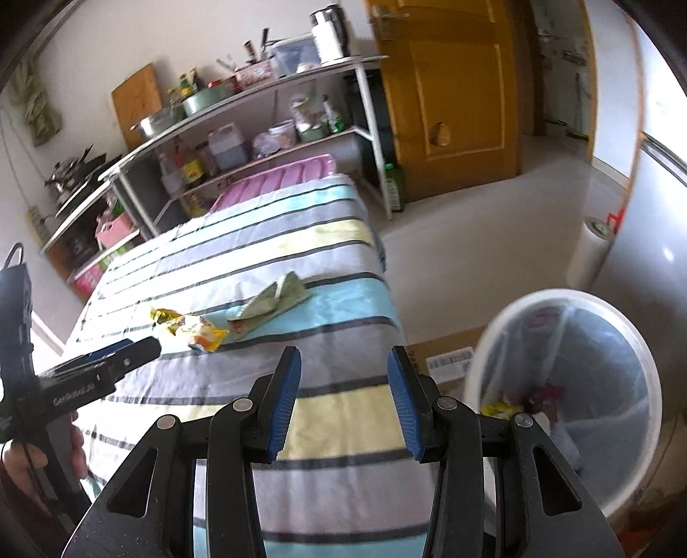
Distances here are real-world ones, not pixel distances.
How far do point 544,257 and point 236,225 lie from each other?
3.517ft

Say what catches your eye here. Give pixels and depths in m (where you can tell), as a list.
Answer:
- trash bin (562, 399)
- crumpled yellow blob (189, 328): 0.217 m

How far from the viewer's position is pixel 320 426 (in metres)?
0.155

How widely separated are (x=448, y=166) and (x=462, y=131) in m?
0.201

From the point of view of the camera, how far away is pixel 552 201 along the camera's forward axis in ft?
3.441

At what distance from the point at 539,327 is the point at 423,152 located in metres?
1.088

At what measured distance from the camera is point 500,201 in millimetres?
1117

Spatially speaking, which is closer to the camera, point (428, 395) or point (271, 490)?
point (428, 395)

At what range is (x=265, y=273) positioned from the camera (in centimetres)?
27.6

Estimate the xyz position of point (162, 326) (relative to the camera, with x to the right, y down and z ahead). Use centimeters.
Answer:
(-19.3, 4.0, 23.7)

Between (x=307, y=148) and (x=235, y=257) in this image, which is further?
(x=307, y=148)

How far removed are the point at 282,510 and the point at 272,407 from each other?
106 mm

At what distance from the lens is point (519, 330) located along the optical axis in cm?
23.0

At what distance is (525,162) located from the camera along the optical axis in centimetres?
138.2

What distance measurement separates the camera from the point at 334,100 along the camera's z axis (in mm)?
1065

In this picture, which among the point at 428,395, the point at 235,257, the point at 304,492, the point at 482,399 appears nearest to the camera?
the point at 428,395

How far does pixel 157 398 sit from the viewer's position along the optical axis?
0.192 m

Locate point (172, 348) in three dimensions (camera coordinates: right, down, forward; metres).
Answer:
(-0.178, 0.062, 0.233)
